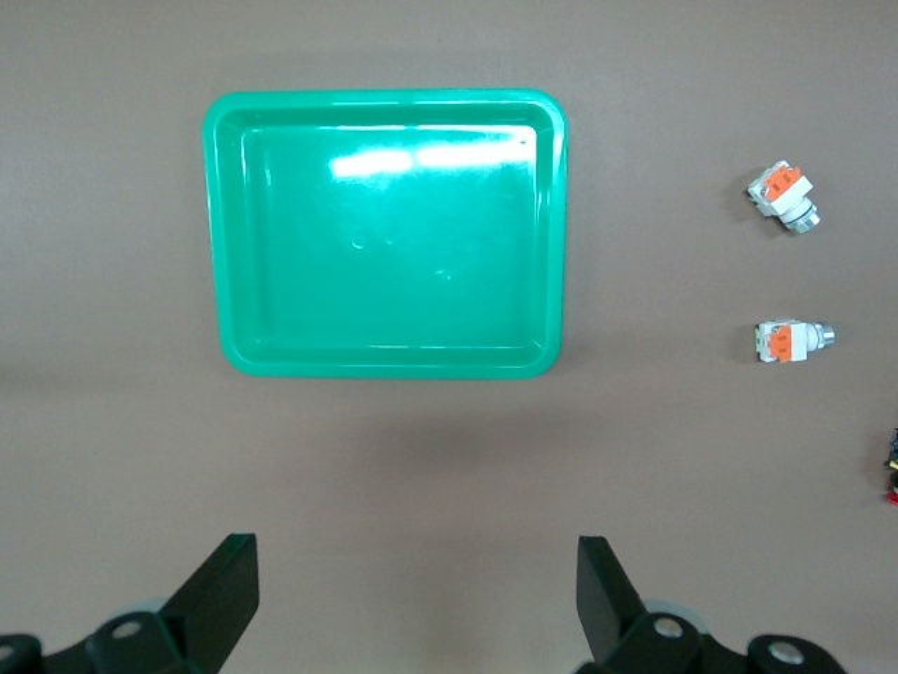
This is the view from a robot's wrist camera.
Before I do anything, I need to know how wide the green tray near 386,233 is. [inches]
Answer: roughly 13.0 inches
